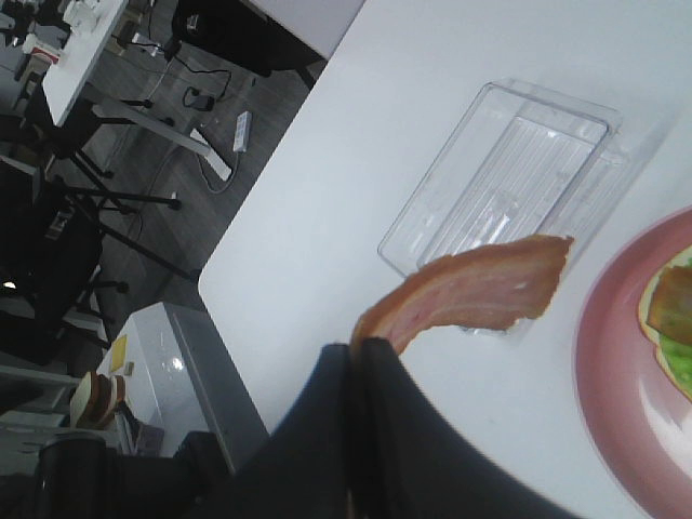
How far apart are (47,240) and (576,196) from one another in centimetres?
264.4

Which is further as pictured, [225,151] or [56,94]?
[225,151]

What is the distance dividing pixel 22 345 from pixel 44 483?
6.962 ft

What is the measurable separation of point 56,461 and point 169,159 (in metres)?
2.892

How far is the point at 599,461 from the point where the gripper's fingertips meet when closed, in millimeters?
320

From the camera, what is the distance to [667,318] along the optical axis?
0.334 m

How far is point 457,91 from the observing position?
58.1 cm

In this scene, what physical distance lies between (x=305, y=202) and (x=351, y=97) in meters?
0.152

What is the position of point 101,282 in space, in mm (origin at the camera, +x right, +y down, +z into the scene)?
(-1361, 242, 3031)

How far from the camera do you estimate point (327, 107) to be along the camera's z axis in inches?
29.62

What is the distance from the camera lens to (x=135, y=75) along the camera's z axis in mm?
4203

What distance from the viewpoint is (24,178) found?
236.0cm

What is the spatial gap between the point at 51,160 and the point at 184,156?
2.678 ft

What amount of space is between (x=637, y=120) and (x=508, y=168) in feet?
0.359

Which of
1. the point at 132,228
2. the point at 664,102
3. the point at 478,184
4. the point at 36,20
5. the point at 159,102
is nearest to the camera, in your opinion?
the point at 664,102

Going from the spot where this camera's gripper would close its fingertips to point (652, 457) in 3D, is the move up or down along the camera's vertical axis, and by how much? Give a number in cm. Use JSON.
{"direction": "down", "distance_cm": 10.4}

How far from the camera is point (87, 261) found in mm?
2292

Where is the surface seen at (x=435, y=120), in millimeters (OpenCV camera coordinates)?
(98, -130, 591)

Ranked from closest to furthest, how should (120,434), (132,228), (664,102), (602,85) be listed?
(664,102) → (602,85) → (120,434) → (132,228)

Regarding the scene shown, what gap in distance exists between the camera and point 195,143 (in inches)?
108.42

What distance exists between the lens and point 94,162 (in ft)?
13.820

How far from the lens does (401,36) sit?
0.685m

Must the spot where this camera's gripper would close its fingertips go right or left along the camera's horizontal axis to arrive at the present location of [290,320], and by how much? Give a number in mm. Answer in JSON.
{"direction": "left", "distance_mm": 67}

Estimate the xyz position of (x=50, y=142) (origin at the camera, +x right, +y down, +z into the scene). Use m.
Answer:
(-1.617, -0.532, 2.989)

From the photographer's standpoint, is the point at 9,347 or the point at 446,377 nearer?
the point at 446,377

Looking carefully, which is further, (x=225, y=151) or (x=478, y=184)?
(x=225, y=151)

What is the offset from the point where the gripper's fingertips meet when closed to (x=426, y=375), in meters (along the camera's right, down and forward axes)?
(0.072, 0.091, 0.365)
